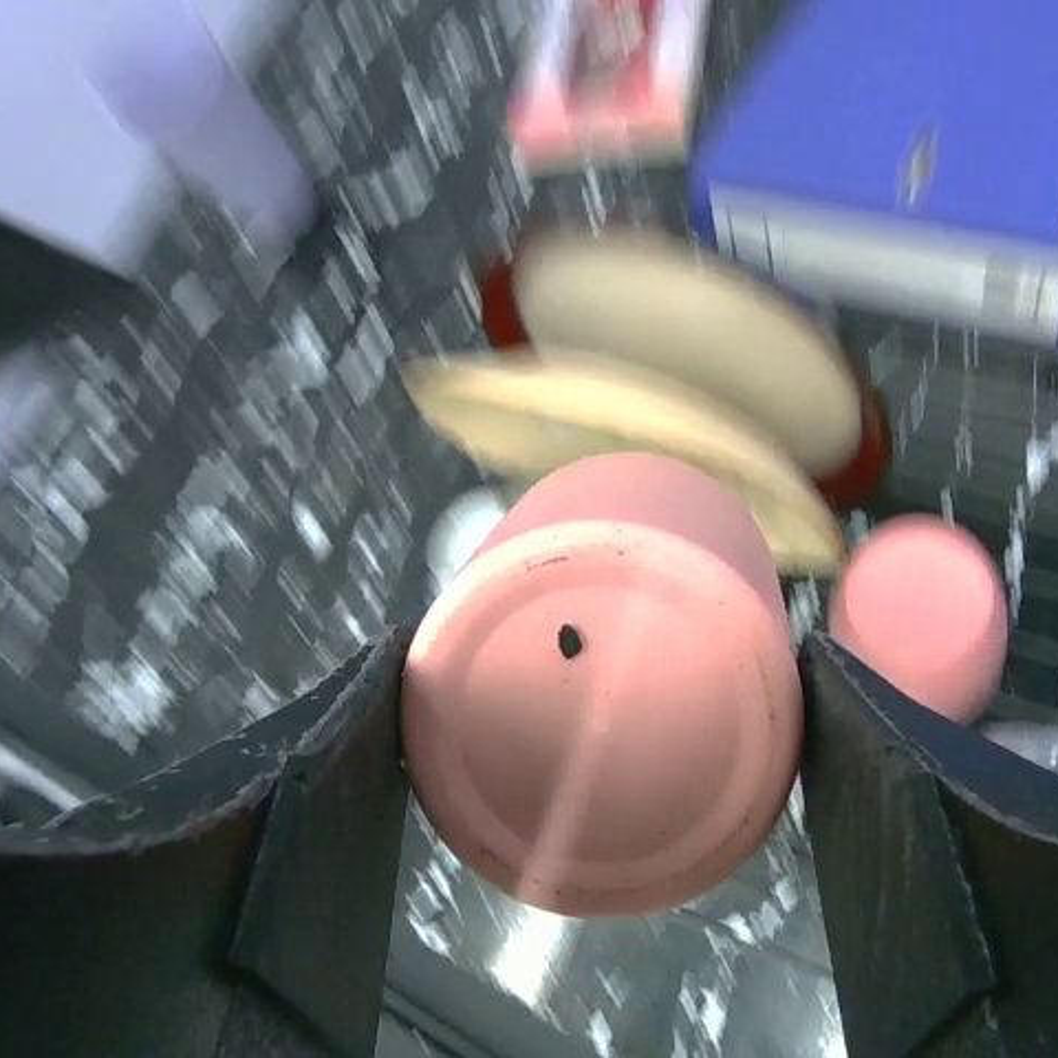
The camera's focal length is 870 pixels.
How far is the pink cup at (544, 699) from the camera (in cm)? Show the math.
Actual span ≈ 5.6 cm
Opposite edges: (404, 727), (791, 650)
Span in pixels = sqrt((791 - 404)^2 + (727 - 650)^2) = 395 px
Depth = focal length * actual span / span in pixels = 870 * 5.6 / 395 = 12.3 cm
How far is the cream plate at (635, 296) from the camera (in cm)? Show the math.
Actual span ≈ 15.5 cm
Opposite edges: (522, 253), (857, 410)
Span in pixels = sqrt((857 - 522)^2 + (410 - 253)^2) = 370 px
Depth = focal length * actual span / span in pixels = 870 * 15.5 / 370 = 36.4 cm
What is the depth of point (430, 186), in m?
0.641
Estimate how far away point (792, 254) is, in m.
0.472
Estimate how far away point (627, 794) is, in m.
0.122
